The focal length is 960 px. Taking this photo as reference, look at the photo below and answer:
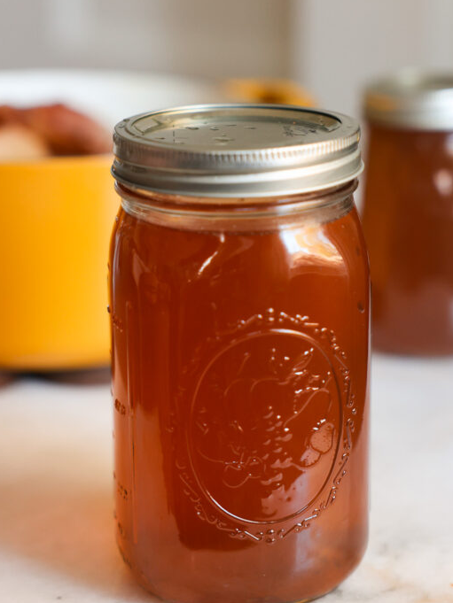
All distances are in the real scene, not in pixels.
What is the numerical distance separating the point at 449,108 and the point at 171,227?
404 millimetres

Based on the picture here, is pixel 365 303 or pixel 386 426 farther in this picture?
pixel 386 426

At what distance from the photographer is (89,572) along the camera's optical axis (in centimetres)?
57

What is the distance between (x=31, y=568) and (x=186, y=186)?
0.26 meters

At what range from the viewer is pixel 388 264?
86 centimetres

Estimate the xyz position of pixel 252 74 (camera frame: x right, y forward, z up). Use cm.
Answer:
(6, 231, 55)

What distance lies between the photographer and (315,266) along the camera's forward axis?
49 cm

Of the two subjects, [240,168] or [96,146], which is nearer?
[240,168]

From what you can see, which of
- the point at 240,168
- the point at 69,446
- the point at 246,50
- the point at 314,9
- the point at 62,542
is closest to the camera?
the point at 240,168

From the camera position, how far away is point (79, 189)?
2.52ft

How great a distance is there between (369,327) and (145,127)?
168mm

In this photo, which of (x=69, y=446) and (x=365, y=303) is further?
(x=69, y=446)

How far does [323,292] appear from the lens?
50 centimetres

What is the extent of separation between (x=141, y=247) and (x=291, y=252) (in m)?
0.08

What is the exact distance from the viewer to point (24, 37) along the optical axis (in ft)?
8.19

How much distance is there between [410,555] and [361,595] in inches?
2.1

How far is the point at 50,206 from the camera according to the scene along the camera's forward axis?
77cm

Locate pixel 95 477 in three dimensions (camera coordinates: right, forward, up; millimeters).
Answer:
(-94, 691, -126)

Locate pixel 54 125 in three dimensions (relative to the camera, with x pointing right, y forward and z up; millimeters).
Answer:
(-156, 869, 160)

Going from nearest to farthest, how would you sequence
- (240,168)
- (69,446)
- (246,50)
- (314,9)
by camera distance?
(240,168), (69,446), (314,9), (246,50)

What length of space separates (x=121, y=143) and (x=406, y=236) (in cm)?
42

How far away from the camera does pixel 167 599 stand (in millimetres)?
537

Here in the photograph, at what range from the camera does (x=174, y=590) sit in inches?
20.9
